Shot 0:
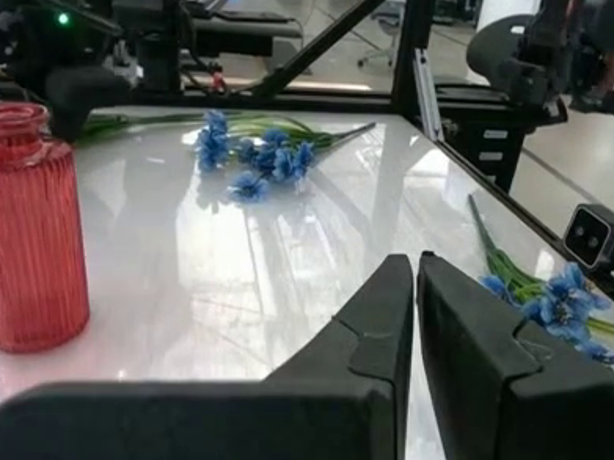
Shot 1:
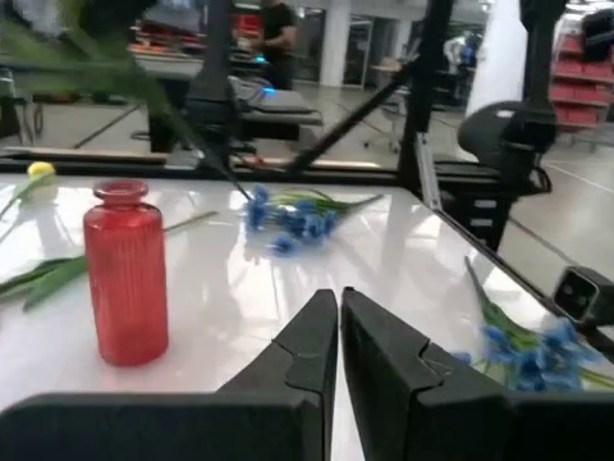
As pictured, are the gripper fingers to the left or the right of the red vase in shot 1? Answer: right
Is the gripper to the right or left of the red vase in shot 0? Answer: right
